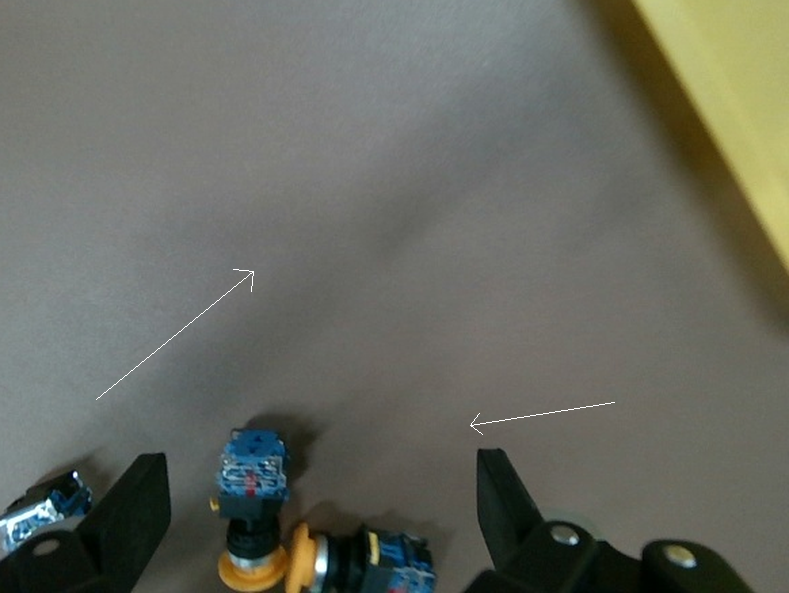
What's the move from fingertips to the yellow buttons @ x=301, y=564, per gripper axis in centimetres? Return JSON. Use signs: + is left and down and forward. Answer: {"left_cm": 1.9, "down_cm": 11.3, "forward_cm": 10.6}
